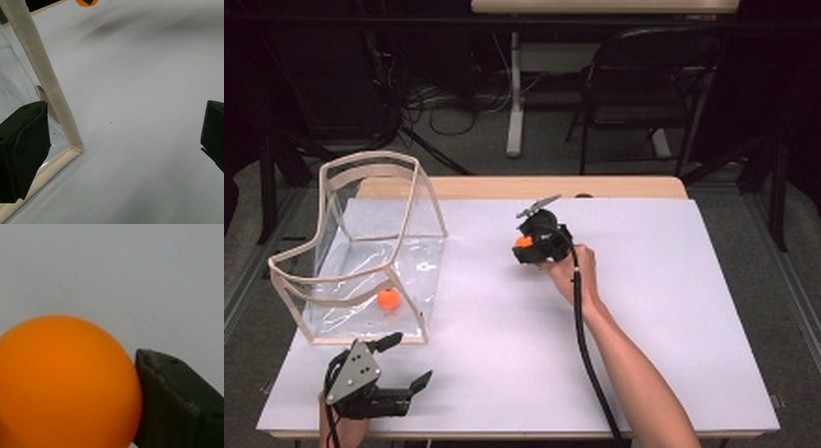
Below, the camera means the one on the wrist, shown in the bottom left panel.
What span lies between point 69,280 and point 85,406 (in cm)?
11.3

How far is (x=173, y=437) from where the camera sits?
0.265 feet

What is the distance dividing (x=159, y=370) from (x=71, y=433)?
24 mm

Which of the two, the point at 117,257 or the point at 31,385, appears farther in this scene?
the point at 117,257

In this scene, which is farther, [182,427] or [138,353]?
[138,353]

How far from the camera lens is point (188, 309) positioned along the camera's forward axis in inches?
7.50

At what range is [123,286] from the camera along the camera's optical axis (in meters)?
0.189

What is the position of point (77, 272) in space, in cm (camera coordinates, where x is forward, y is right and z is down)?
(18.7, -1.6, -2.8)

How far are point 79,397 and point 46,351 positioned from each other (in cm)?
1.1

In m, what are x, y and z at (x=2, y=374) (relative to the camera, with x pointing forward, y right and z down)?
(0.081, -0.022, 0.008)

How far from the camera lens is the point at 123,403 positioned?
84 mm

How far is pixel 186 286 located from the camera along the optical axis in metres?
0.196

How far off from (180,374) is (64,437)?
0.091ft

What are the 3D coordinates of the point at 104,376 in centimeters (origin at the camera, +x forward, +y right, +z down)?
(8.3, -0.2, 0.8)

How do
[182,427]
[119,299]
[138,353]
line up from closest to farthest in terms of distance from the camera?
[182,427], [138,353], [119,299]

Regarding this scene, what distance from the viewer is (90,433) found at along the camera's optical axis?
0.079 m

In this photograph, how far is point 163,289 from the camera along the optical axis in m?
0.192

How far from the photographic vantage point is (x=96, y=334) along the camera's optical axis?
0.089 m

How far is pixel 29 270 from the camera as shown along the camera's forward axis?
182 mm

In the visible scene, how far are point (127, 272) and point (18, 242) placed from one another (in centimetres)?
5.1

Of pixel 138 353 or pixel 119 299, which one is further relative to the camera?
pixel 119 299

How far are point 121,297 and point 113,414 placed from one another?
0.356ft

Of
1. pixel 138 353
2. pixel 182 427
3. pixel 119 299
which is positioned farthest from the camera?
pixel 119 299
